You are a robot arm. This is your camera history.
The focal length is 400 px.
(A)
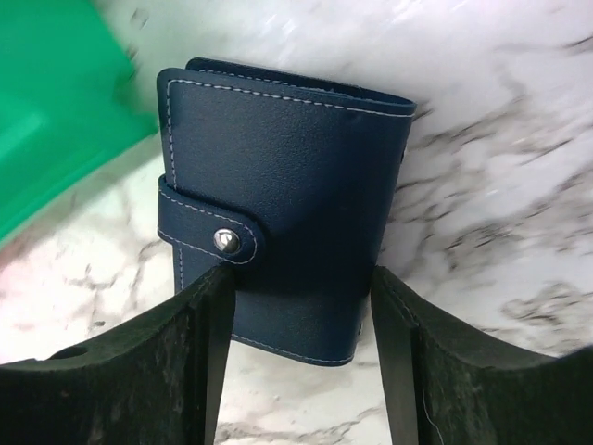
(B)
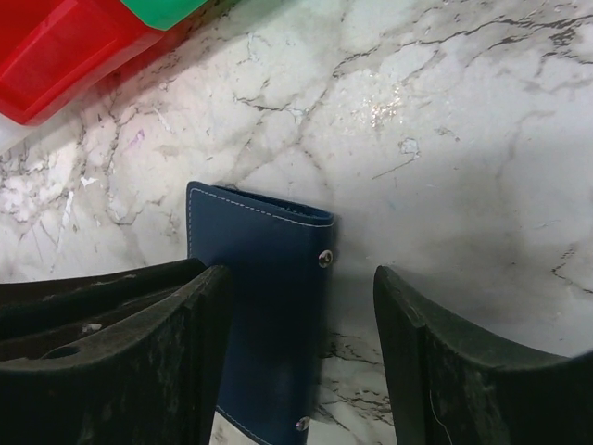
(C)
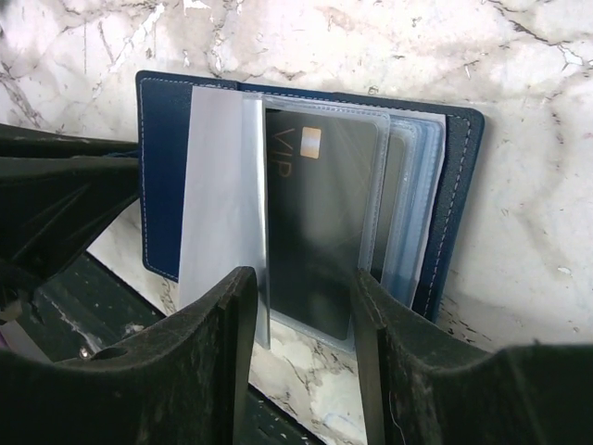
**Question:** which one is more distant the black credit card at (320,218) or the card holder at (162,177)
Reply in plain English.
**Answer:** The card holder is farther.

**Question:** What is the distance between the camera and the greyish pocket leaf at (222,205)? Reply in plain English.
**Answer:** The depth is 15.9 cm.

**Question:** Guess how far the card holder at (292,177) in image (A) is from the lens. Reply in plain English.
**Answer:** About 12.2 cm from the camera.

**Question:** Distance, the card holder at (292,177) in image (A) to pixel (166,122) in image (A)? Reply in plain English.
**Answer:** Looks like 4.3 cm.

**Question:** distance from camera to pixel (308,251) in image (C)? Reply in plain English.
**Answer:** The camera is 16.1 cm from pixel (308,251) in image (C).

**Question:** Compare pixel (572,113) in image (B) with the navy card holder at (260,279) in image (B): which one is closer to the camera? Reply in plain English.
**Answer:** Pixel (572,113) in image (B) is the nearer one.

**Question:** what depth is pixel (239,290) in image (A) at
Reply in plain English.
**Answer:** 14.9 cm from the camera.

